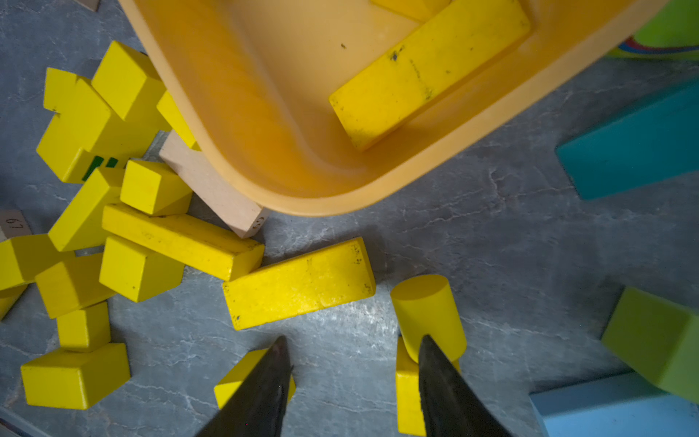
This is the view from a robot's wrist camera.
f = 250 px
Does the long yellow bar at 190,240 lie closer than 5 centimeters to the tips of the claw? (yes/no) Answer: No
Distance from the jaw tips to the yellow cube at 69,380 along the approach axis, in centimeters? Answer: 3.6
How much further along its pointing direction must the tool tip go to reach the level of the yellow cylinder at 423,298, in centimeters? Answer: 2.1
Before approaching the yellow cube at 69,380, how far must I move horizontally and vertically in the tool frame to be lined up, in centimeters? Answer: left by 18.8, then down by 7.8
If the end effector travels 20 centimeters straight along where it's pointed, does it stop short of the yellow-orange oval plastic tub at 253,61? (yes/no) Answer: No
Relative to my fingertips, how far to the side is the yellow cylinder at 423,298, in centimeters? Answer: right by 3.2
